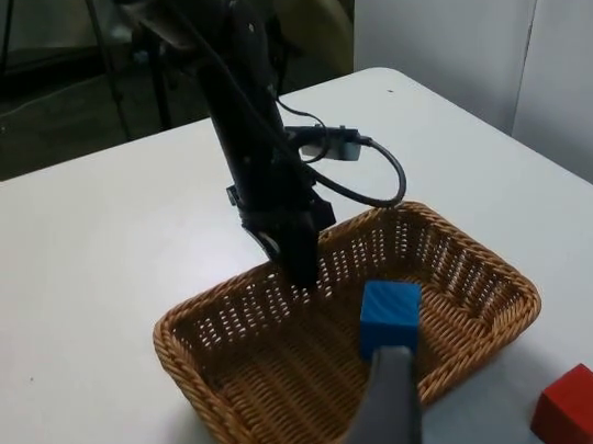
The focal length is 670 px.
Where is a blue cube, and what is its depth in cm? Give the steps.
Location: (391, 303)
Opposite edges: (360, 319), (418, 323)
Apparent span = √((418 − 360)² + (323 − 319)²) = 58 px
Real span ≈ 4.8 cm
Depth = focal length × real span / apparent span = 670 × 4.8 / 58 = 55.4 cm
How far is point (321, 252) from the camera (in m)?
0.632
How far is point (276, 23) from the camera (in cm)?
213.8
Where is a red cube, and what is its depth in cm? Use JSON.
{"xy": [579, 414], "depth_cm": 50.5}
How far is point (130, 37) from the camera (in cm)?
261.8
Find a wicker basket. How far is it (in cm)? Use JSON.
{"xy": [259, 352], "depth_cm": 59.7}
